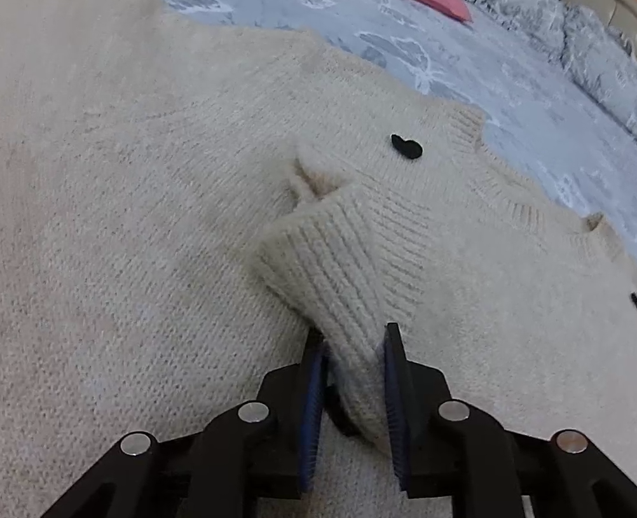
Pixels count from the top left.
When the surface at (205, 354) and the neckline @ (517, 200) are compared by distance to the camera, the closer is the surface at (205, 354).
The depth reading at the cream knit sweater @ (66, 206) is 0.108 meters.
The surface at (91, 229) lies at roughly 0.108 meters from the camera.
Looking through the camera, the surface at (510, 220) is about 0.205 meters away.
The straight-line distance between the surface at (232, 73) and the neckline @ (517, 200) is 0.183 meters.
